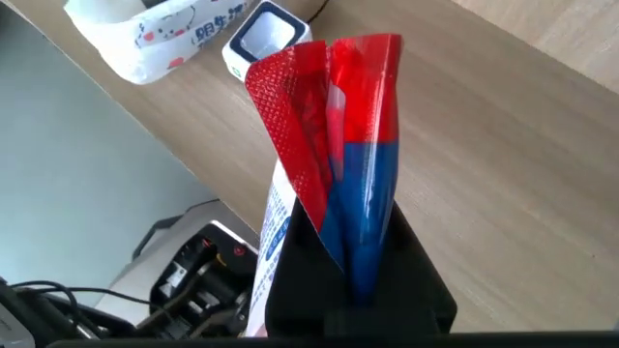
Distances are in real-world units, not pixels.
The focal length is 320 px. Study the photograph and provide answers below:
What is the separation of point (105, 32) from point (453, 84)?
0.51m

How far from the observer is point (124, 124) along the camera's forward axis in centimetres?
138.1

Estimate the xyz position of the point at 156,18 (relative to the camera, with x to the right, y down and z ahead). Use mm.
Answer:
(-208, -210, 429)

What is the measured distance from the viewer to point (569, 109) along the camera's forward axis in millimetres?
451

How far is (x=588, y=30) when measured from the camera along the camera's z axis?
401 millimetres

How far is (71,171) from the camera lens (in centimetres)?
134.2

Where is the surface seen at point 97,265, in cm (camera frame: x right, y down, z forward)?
(-83.3, 36.6, 123.6)

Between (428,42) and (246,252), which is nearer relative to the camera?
(428,42)

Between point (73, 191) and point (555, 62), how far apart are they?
1.62 metres

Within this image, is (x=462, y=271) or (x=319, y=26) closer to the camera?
(x=462, y=271)

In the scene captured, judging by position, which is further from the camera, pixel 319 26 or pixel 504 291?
pixel 319 26

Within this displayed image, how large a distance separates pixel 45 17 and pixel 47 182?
1.03m

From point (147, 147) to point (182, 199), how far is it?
0.29 meters

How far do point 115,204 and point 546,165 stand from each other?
4.658 feet

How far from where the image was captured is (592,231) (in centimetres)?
40.7

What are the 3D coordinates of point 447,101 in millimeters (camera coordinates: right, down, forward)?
(206, -107, 471)

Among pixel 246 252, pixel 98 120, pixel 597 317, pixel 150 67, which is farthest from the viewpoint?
pixel 98 120

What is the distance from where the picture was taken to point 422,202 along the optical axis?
434 millimetres

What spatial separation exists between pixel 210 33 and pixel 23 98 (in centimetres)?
150.8

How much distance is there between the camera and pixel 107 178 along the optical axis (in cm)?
132.3

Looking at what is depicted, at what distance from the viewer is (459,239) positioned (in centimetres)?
41.8

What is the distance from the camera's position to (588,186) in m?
0.42

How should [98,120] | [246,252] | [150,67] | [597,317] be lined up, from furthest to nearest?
[98,120], [246,252], [150,67], [597,317]
